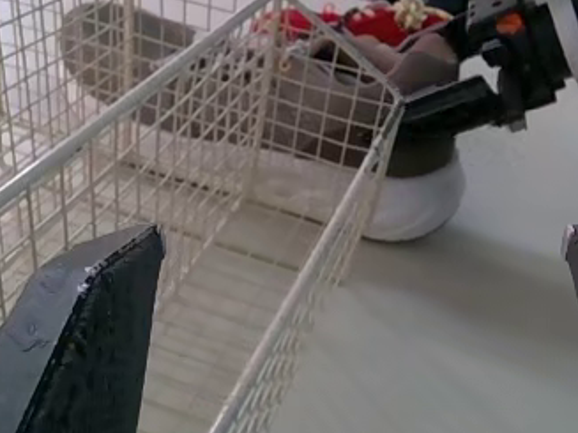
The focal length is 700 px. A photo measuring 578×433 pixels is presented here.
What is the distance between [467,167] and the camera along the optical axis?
0.482 meters

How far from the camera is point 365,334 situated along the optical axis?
1.112ft

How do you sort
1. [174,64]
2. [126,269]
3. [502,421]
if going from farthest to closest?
[502,421] → [174,64] → [126,269]

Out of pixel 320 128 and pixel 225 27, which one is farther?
pixel 320 128

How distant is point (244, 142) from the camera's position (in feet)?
1.231

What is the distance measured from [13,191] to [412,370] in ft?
0.725

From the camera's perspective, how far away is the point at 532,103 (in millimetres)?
348

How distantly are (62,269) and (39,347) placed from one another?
15 millimetres

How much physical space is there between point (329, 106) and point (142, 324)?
26.3cm

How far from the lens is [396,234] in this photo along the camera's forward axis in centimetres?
39.6

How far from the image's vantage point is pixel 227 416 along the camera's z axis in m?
0.151

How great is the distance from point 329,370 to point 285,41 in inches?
6.10

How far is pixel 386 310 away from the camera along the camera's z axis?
14.02 inches

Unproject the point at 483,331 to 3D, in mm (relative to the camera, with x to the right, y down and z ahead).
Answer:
(99, 58, 353)

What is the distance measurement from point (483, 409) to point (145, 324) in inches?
10.06

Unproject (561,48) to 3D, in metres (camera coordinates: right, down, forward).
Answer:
(0.133, -0.082, 0.335)

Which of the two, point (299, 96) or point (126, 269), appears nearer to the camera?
point (126, 269)

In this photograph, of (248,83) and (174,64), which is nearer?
(174,64)

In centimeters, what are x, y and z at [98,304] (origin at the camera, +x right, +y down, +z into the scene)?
(-2.0, 0.9, 7.5)

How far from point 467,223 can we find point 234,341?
0.179m

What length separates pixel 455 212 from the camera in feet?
1.343

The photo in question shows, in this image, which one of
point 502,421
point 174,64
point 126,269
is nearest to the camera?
point 126,269

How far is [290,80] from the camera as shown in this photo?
34.0 cm
